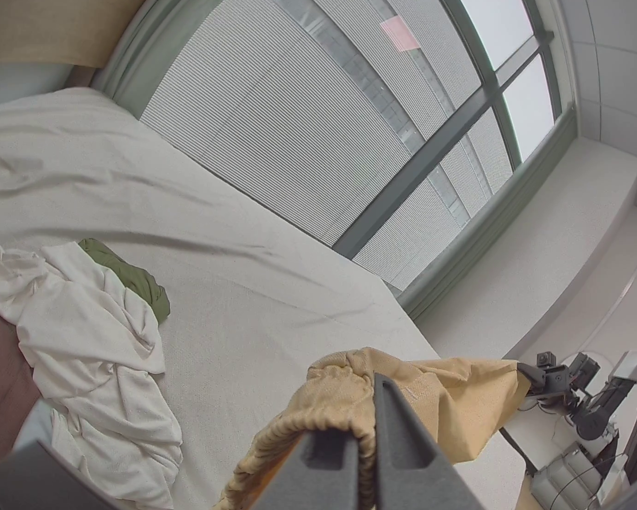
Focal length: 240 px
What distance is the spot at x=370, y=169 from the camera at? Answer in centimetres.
Approximately 138.0 cm

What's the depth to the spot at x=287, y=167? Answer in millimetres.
Approximately 1223 mm

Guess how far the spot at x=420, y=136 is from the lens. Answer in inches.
Approximately 52.9 in

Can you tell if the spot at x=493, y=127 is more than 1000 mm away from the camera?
Yes

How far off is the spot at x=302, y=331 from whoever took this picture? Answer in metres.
Approximately 0.561 m

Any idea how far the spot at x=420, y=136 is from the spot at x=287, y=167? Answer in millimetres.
Approximately 873 mm

